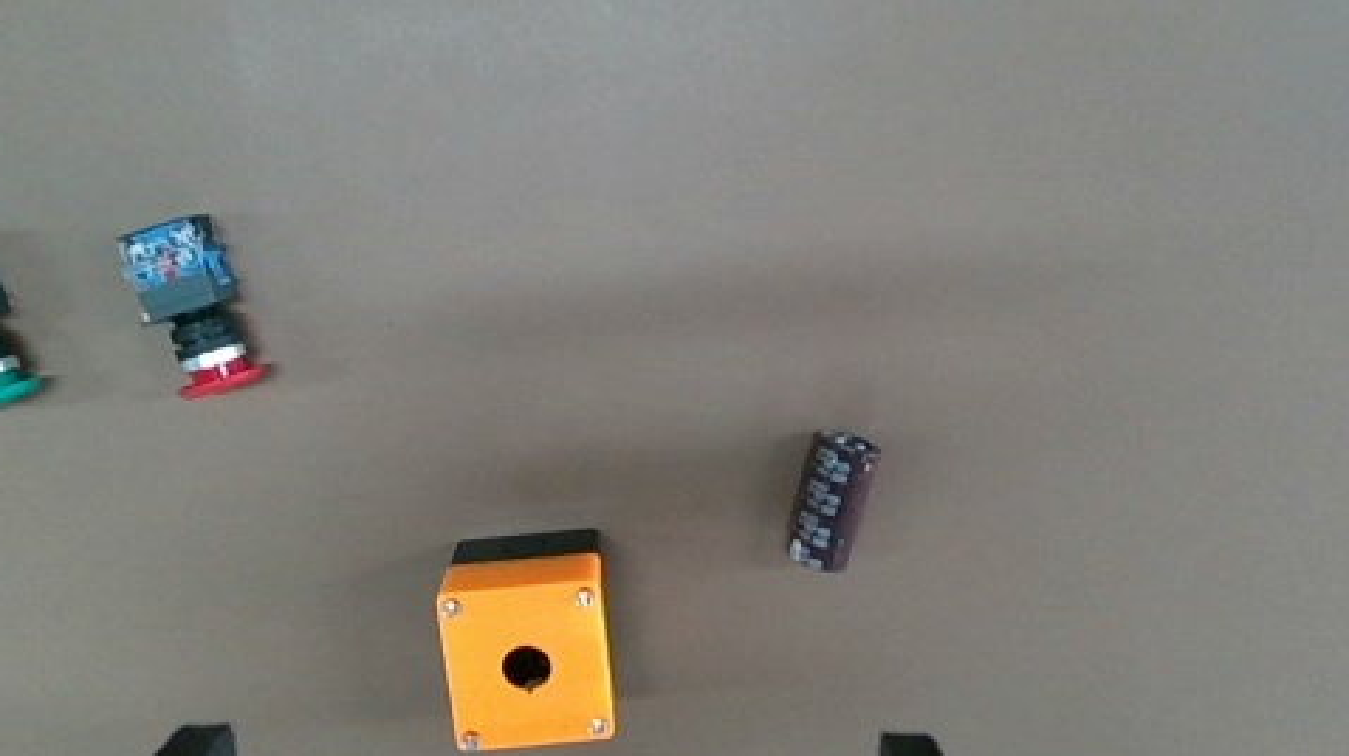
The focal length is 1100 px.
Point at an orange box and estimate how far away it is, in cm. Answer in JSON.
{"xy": [523, 599], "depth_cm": 47.9}
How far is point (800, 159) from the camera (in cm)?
49.8
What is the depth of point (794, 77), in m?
0.489
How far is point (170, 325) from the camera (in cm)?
50.8
